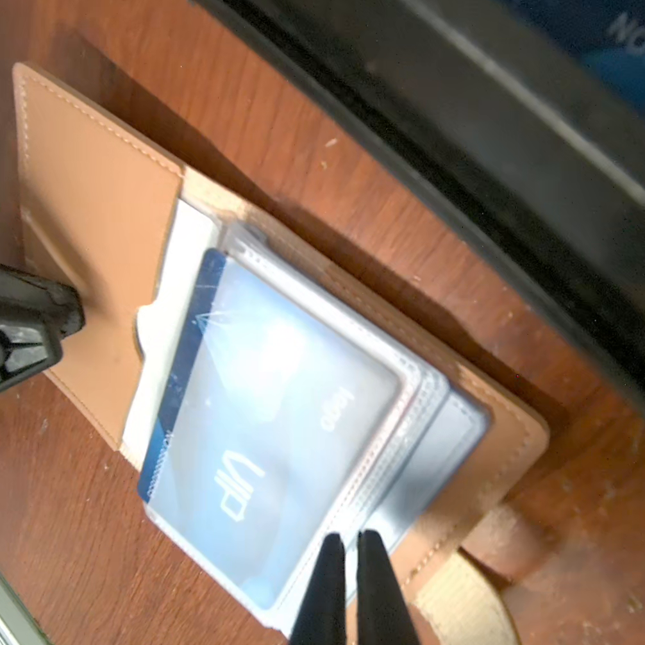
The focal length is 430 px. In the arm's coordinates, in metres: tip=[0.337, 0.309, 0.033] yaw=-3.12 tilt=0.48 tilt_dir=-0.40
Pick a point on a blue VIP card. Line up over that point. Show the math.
Blue VIP card: pixel (279, 398)
Going straight down, the gripper lands at: (373, 513)
Gap right in the image: about -0.027 m
Gap up in the image: about 0.023 m
Image right, in the arm's axes = (cos(yaw), sin(yaw)) = (cos(-3.12), sin(-3.12)) = (-1.000, -0.022)
Image up, in the arm's axes = (-sin(yaw), cos(yaw)) = (0.022, -1.000)
Move = gap right * image right + gap up * image up = -0.027 * (-1.000, -0.022) + 0.023 * (0.022, -1.000) = (0.028, -0.022) m
New position = tip + move = (0.337, 0.309) + (0.028, -0.022) = (0.365, 0.287) m
Length of the move = sqrt(0.028^2 + (-0.022)^2) = 0.036 m
Lined up to begin with (within 0.02 m)? 0.036 >= 0.02, so no
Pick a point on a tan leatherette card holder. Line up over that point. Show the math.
Tan leatherette card holder: pixel (104, 182)
Going straight down, the gripper lands at: (373, 513)
Gap right in the image: about -0.088 m
Gap up in the image: about 0.073 m
Image right, in the arm's axes = (cos(yaw), sin(yaw)) = (cos(-3.12), sin(-3.12)) = (-1.000, -0.022)
Image up, in the arm's axes = (-sin(yaw), cos(yaw)) = (0.022, -1.000)
Move = gap right * image right + gap up * image up = -0.088 * (-1.000, -0.022) + 0.073 * (0.022, -1.000) = (0.090, -0.071) m
New position = tip + move = (0.337, 0.309) + (0.090, -0.071) = (0.427, 0.238) m
Length of the move = sqrt(0.090^2 + (-0.071)^2) = 0.115 m
Lined up to begin with (within 0.02 m)? 0.115 >= 0.02, so no
